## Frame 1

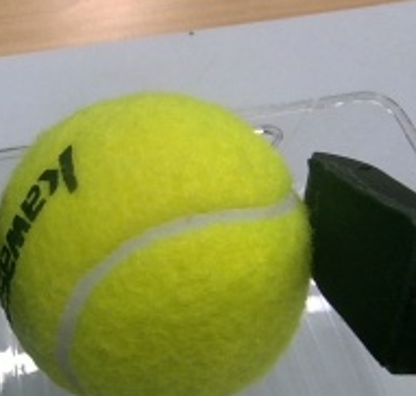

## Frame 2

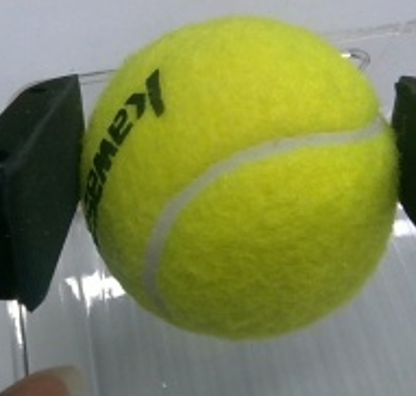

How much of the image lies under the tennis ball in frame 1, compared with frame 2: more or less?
Less.
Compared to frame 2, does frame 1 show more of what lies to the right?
Yes.
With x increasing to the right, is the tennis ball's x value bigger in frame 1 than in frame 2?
No.
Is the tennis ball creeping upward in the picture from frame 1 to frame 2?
Yes.
